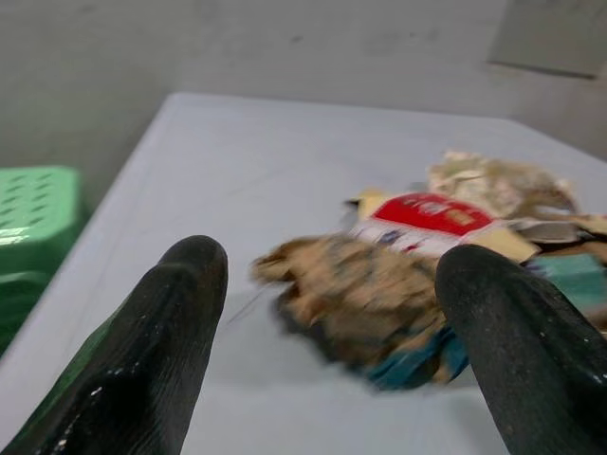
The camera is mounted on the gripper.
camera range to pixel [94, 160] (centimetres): 88.5
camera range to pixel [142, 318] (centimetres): 6.3
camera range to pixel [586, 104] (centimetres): 93.0
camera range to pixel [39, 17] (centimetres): 81.5
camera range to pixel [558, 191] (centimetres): 35.9
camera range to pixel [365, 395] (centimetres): 19.2
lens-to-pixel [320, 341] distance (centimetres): 22.0
